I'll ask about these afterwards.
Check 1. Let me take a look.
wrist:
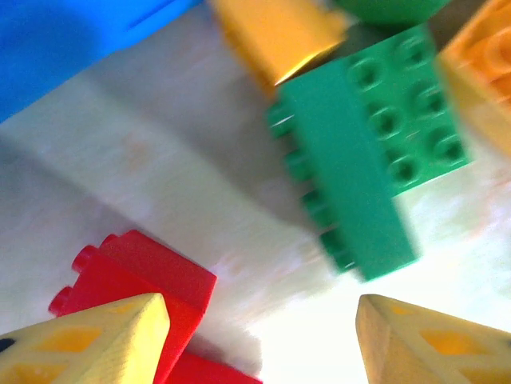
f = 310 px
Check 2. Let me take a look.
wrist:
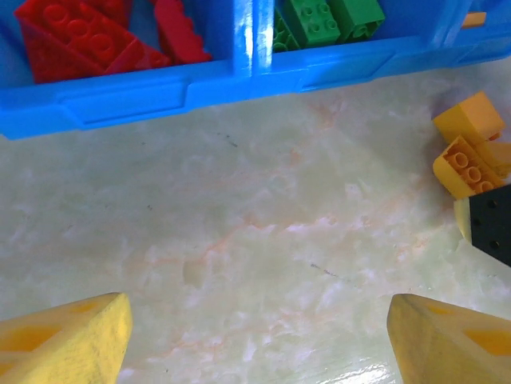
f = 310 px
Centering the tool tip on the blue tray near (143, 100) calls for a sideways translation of 2.9 inches left.
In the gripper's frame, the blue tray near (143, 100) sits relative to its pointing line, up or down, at 1.1 inches up.
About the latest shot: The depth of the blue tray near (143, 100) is 7.7 inches.
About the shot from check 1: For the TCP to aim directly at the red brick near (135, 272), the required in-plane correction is 1.5 inches left and 0.1 inches up.
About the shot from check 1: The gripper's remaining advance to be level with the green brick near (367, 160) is 0.6 inches.
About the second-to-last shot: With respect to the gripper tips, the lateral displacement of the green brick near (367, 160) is 1.2 inches right.
